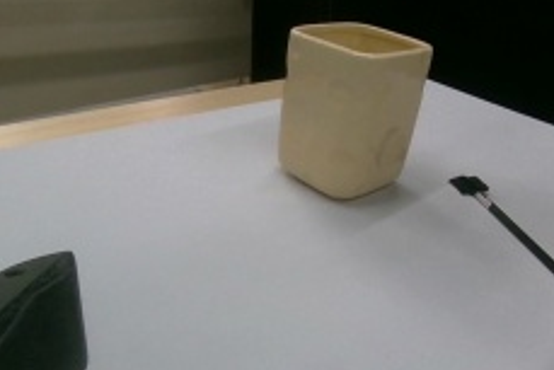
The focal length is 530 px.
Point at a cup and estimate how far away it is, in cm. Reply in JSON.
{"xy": [356, 64], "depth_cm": 33.4}
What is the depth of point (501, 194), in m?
0.434
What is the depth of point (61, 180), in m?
0.380
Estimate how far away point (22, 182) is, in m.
0.370
